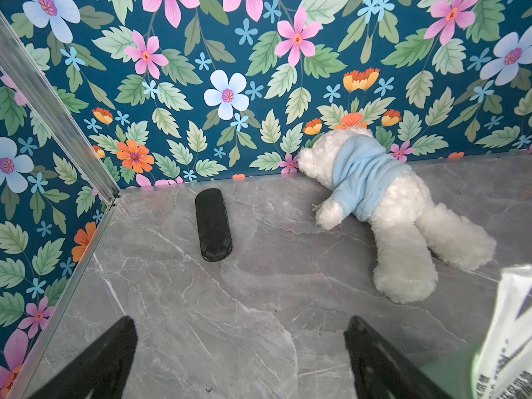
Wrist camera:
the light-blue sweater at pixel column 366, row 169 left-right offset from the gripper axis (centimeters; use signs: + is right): 19.8
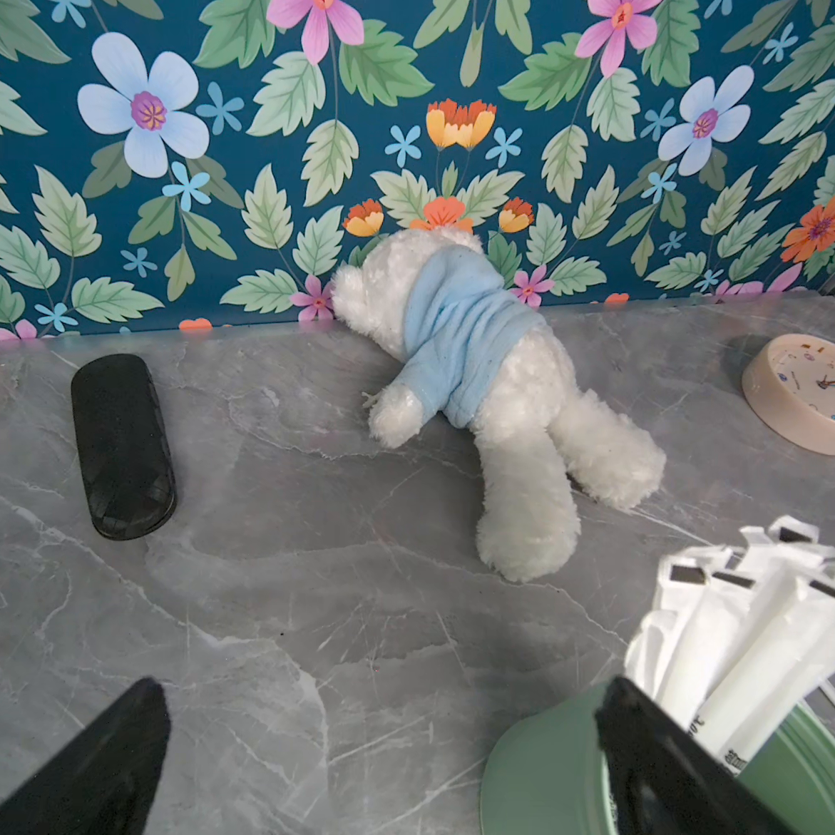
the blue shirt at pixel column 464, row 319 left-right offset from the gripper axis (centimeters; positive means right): 5.7
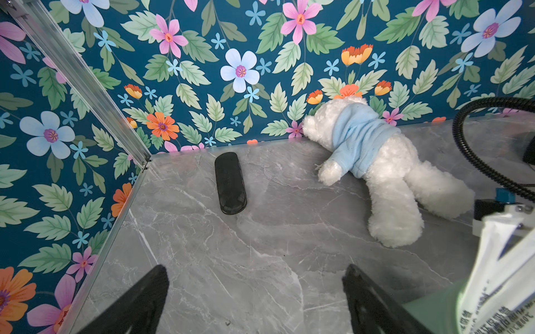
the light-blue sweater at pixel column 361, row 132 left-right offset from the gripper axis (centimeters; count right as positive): 19.3
